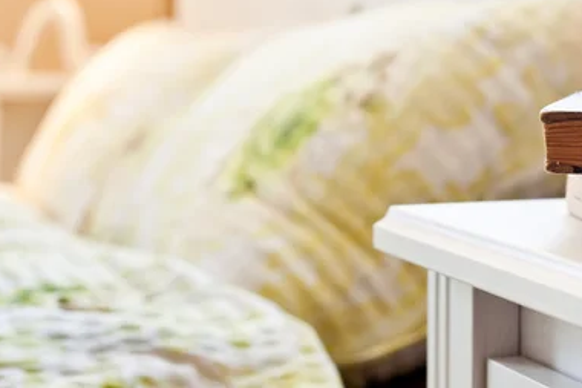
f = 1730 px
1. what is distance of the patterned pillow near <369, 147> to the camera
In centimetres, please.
169.6 centimetres
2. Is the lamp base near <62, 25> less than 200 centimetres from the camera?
no
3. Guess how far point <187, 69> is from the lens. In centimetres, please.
218.0 centimetres
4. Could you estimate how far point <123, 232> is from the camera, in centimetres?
191.1 centimetres
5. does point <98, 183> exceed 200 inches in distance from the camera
no
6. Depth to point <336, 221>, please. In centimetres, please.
167.7 centimetres
